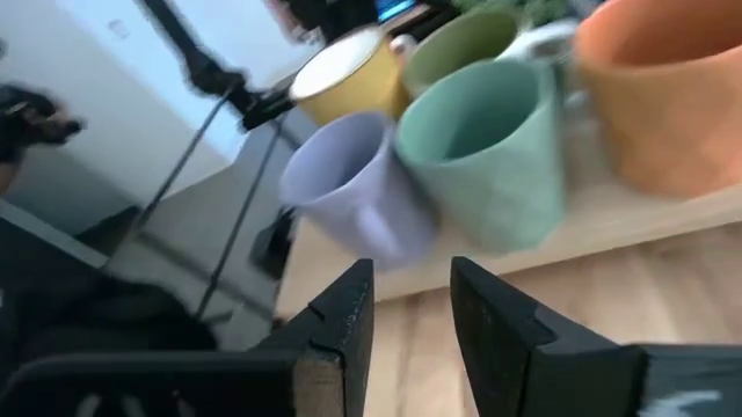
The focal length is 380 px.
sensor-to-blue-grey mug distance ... 22.2 cm.
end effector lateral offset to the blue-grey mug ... 2.6 cm to the left.
